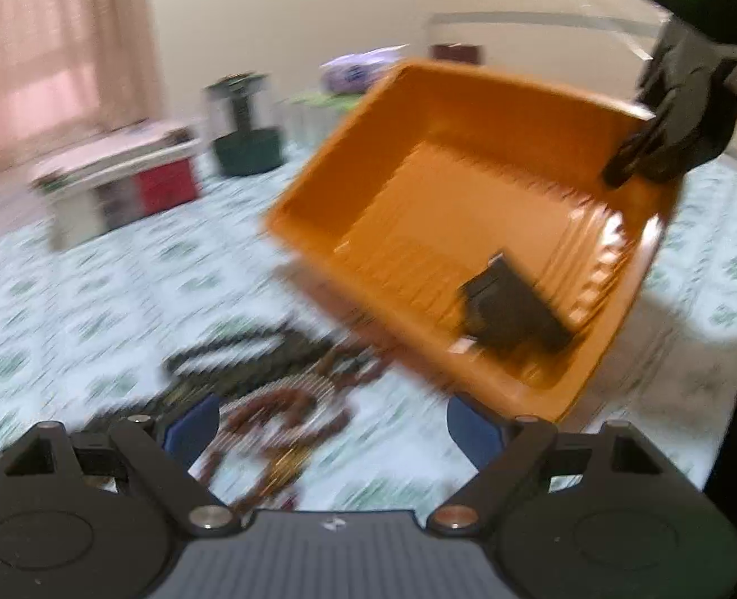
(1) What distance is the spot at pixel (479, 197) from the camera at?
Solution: 0.317 metres
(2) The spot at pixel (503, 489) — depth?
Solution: 0.069 metres
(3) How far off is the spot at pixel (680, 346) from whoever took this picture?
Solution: 0.233 metres
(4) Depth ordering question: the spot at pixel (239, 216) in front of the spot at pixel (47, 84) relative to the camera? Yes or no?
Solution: Yes
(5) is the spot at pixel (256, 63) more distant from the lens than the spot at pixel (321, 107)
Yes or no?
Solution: Yes
